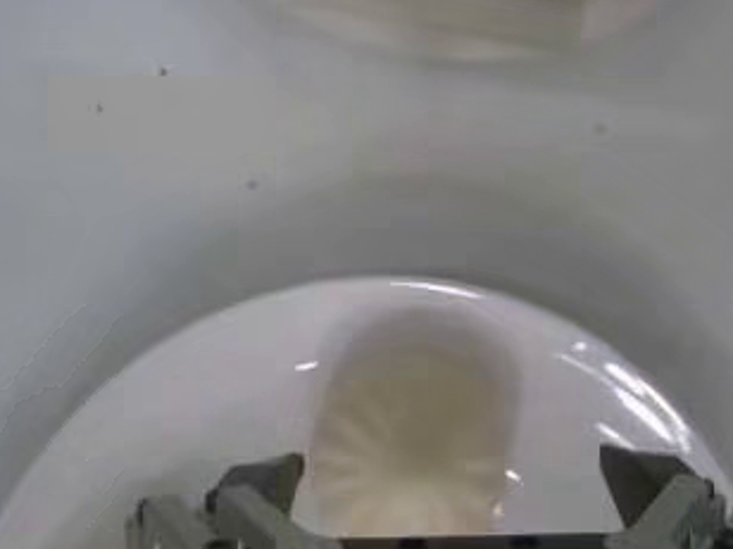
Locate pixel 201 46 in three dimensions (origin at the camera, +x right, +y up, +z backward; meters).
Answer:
(-0.069, 0.096, -0.340)

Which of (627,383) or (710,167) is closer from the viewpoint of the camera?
(627,383)

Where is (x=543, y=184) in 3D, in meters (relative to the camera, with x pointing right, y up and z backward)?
(0.078, 0.039, -0.338)

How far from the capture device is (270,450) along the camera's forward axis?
31.6cm

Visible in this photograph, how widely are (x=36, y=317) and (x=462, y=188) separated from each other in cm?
18.1

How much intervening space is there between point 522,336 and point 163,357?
13.9 cm

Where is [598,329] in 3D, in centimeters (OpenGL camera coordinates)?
(10.0, -2.4, -33.1)

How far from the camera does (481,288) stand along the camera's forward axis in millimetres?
308

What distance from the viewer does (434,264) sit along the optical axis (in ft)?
1.089

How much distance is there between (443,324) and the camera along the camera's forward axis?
0.311 m

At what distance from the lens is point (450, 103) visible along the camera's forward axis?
1.118 feet

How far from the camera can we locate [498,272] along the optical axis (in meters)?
0.332

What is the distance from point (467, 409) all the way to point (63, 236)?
0.177m

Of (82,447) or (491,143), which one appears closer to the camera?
(82,447)

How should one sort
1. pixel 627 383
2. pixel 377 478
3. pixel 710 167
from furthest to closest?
pixel 710 167
pixel 627 383
pixel 377 478

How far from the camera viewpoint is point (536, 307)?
30.8 cm

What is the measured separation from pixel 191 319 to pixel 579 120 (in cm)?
18.7

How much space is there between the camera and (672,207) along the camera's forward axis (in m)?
0.339

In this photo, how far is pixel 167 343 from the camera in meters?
0.301

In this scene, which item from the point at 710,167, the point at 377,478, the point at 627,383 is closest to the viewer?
the point at 377,478

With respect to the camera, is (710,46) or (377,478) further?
(710,46)

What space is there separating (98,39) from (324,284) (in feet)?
0.469
